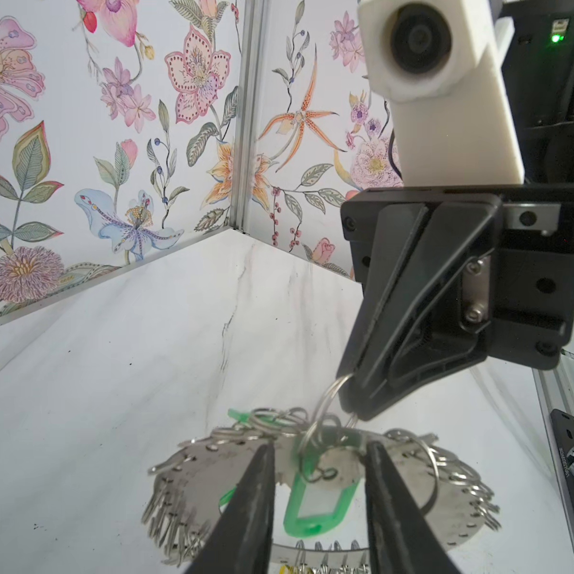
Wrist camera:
Query: How far must the end effector travel sideways and vertically to aim directly at the green key at 316,507? Reply in plain English.
Result: 0.0 in to the left and 0.9 in down in the gripper's own frame.
